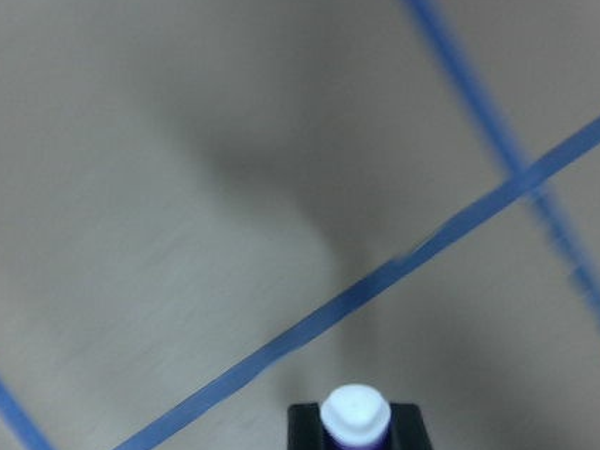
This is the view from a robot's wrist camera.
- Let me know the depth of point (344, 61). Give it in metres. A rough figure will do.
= 0.29
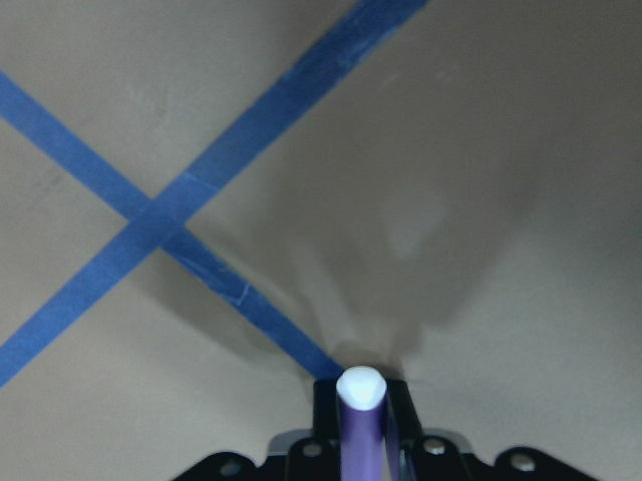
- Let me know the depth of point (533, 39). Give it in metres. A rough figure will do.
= 0.11
